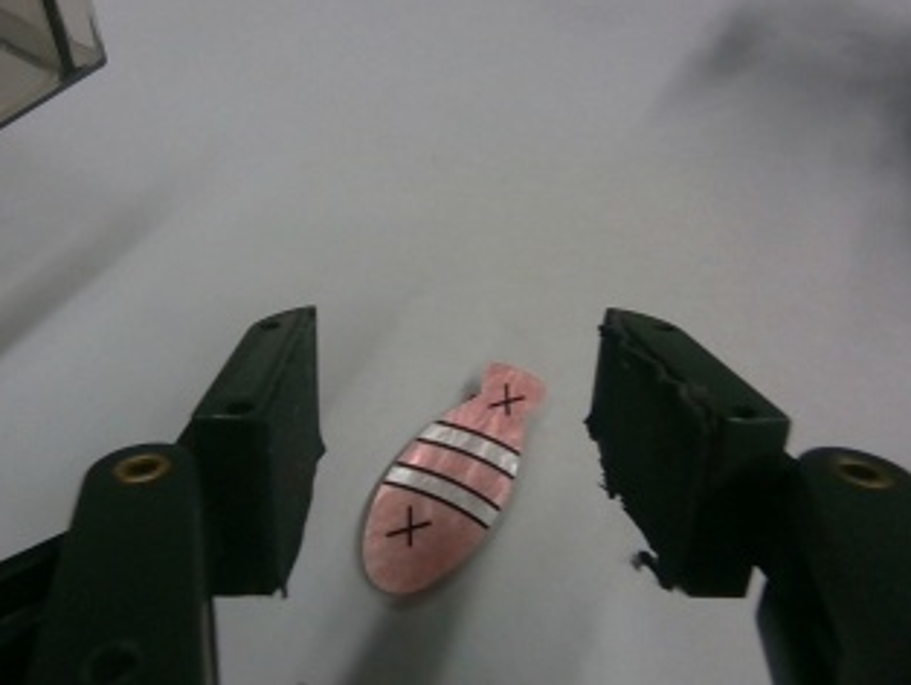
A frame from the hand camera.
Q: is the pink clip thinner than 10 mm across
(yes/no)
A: No.
